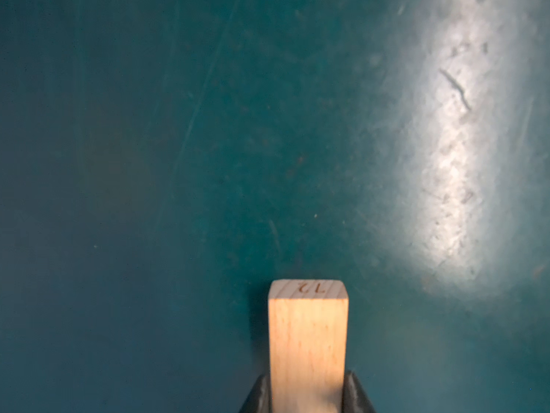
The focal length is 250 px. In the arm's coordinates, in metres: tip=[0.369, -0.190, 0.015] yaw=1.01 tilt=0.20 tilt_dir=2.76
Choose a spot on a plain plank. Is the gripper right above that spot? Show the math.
Plain plank: at (307, 332)
Going straight down, the gripper lands at: (301, 386)
Error right in the image ≈ 0.002 m
Error up in the image ≈ 0.029 m
Image right, in the arm's axes = (cos(yaw), sin(yaw)) = (cos(1.01), sin(1.01)) = (0.532, 0.847)
Image up, in the arm's axes = (-sin(yaw), cos(yaw)) = (-0.847, 0.532)
Move = error right × image right + error up × image up = 0.002 × (0.532, 0.847) + 0.029 × (-0.847, 0.532) = (-0.023, 0.017) m
Goal = tip + move = (0.369, -0.190) + (-0.023, 0.017) = (0.346, -0.173) m
Length of the move = √((-0.023)² + 0.017²) = 0.029 m
Lined up (within 0.02 m)? 0.029 ≥ 0.02, so no
